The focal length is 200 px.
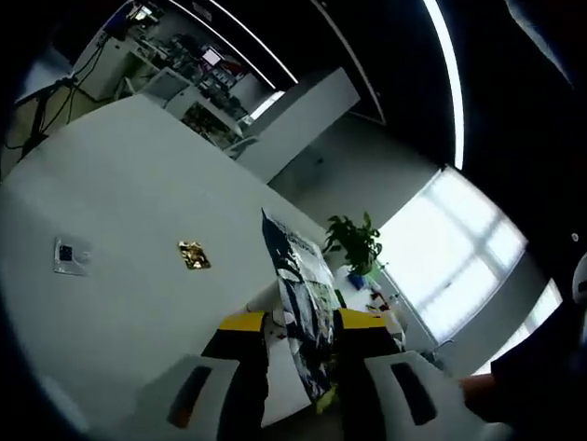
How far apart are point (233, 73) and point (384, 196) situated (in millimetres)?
5185

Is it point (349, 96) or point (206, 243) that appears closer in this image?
point (206, 243)

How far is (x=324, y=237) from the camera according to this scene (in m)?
1.607

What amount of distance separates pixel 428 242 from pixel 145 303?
2.694 metres

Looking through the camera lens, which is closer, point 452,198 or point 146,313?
point 146,313

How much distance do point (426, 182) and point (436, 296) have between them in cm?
158.9

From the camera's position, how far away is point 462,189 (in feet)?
6.427

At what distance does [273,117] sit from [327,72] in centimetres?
121.4

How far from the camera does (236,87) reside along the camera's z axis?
4633 mm

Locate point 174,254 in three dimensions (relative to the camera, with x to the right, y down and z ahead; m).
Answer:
(-0.226, 0.065, 0.322)

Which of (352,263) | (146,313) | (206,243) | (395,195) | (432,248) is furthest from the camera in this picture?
(395,195)

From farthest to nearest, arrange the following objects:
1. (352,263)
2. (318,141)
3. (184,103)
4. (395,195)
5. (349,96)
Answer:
(318,141) → (349,96) → (395,195) → (184,103) → (352,263)

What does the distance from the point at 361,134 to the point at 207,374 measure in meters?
3.937

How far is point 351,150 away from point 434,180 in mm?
1587

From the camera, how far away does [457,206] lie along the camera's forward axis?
6.437 ft

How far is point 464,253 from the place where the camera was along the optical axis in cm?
171.8

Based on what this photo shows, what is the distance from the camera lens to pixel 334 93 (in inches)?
104.76

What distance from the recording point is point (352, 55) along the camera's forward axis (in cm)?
195.7

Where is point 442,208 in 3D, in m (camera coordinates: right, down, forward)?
(1.994, -0.165, 2.097)

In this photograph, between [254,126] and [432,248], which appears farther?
[254,126]

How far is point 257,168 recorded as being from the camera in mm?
3078

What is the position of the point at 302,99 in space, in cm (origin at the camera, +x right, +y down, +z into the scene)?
(12.4, -182.7, 257.5)

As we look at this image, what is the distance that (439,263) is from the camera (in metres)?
1.896
